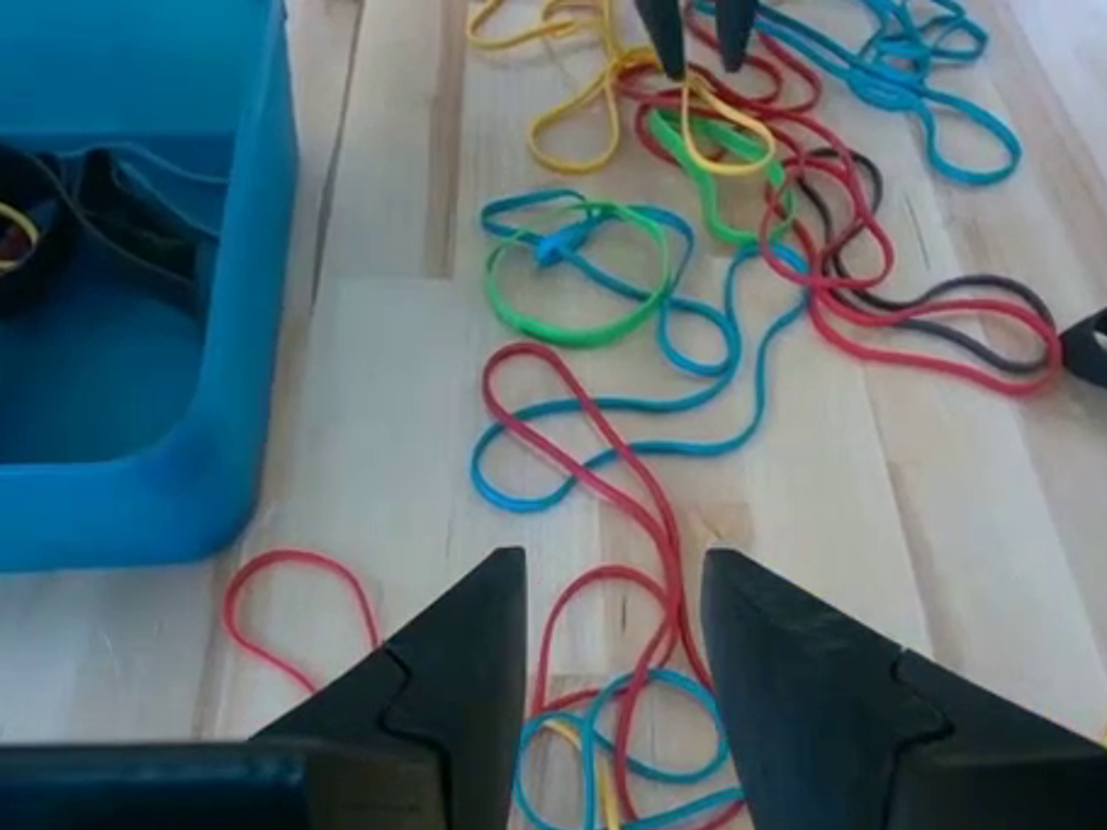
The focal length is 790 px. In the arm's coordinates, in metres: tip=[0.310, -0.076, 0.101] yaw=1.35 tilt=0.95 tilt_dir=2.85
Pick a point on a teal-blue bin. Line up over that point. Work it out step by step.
Teal-blue bin: pixel (105, 478)
Spot straight below the gripper: (553, 748)
Offset right in the image ≈ -0.090 m
Offset up in the image ≈ 0.032 m
Image right, in the arm's axes = (cos(yaw), sin(yaw)) = (cos(1.35), sin(1.35)) = (0.219, 0.976)
Image up, in the arm's axes = (-sin(yaw), cos(yaw)) = (-0.976, 0.219)
Move = offset right · image right + offset up · image up = -0.090 · (0.219, 0.976) + 0.032 · (-0.976, 0.219) = (-0.051, -0.081) m
Target = tip + move = (0.310, -0.076) + (-0.051, -0.081) = (0.259, -0.157) m
Distance to move = √((-0.051)² + (-0.081)²) = 0.096 m
Lined up before moving (within 0.02 m)? 0.096 ≥ 0.02, so no
